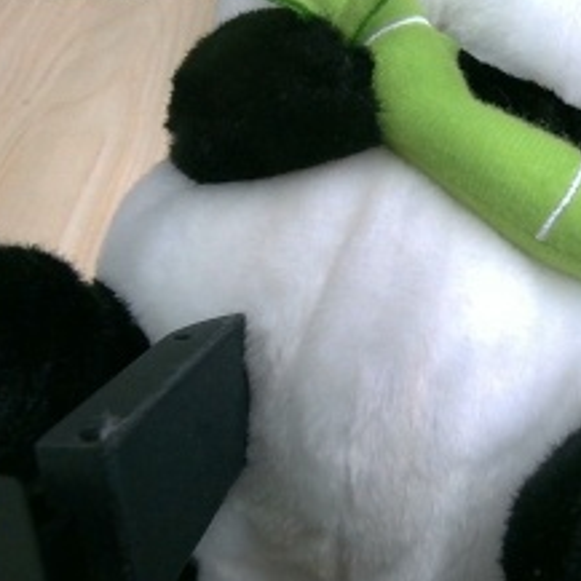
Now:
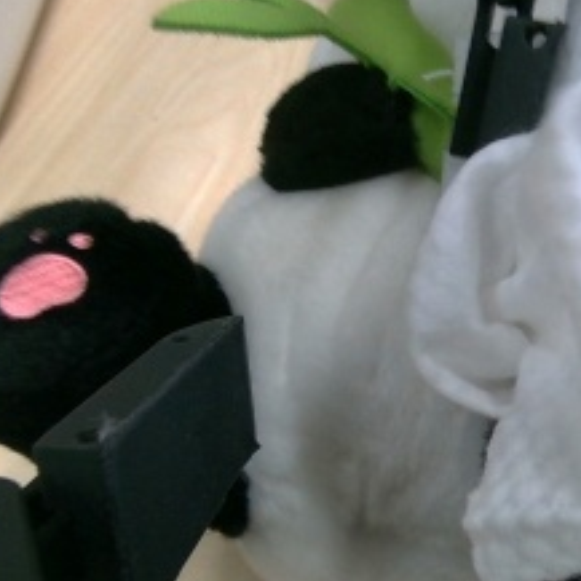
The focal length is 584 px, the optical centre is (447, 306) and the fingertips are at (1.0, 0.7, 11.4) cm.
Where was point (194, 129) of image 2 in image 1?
[75, 109]
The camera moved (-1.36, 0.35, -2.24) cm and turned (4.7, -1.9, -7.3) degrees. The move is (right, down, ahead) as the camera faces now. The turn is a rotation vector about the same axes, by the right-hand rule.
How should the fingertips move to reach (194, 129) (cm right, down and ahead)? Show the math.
In image 1: (75, 109)
Lens distortion: small
Corrected for the turn = (75, 109) rotated by (-4.7, 1.9, 7.3) degrees = (135, 122)
Disparity in x = 135 - 194 = -59 px
Pixels from centre = 135 - 447 = -312 px
Depth = (focal length * move right - pixels from centre * move ahead) / disparity = (584 * (-1.36) - (-312) * (-2.24)) / (-59) = (-794.24 - 698.88) / (-59) = -1493.12 / (-59) = 25.3 cm
Right of the camera = (x - centre x) * depth / focal length = (194 - 447) * 25.3 / 584 = -11.0 cm
Down from the camera = (y - centre y) * depth / focal length = (129 - 306) * 25.3 / 584 = -7.7 cm
From the fingertips = (right, down, depth) - fingertips = (-11.0, -7.7, 25.3) - (1.0, 0.7, 11.4) = (-12.0, -8.4, 13.9) cm
Would closing now pinch that exact spot? no
